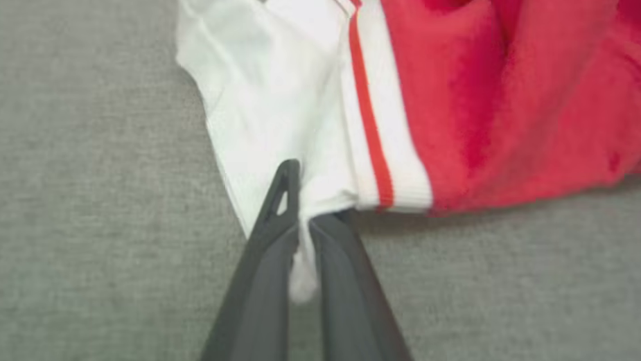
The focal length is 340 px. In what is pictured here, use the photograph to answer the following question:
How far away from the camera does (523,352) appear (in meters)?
0.103

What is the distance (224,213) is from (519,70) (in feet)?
0.325

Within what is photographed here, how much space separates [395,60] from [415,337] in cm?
8.2

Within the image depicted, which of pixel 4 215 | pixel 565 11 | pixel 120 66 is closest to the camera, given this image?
pixel 565 11

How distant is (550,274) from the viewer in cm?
11.2

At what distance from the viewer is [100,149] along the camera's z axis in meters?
0.121

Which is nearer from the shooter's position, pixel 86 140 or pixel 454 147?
pixel 454 147

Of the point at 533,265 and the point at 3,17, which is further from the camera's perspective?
the point at 3,17

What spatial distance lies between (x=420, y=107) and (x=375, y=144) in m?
0.018

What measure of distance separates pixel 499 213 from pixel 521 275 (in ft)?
0.067

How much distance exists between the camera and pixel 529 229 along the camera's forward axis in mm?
117

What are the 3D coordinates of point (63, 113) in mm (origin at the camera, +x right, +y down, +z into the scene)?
(-101, -26, 127)

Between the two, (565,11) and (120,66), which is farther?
(120,66)

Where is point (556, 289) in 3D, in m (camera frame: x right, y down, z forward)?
(0.074, 0.034, 0.110)

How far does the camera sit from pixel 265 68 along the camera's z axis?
125mm

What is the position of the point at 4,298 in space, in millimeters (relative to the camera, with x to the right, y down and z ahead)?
(-95, 36, 100)

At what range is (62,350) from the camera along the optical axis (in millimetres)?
96

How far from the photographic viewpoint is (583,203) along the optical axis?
0.398 ft

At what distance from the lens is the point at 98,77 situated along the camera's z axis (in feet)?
0.444

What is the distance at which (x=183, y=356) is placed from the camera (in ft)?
0.330

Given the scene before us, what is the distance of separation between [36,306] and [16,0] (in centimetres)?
16.4

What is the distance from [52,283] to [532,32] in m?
0.157

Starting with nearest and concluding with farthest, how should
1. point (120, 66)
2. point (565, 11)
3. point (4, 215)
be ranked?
point (565, 11)
point (4, 215)
point (120, 66)
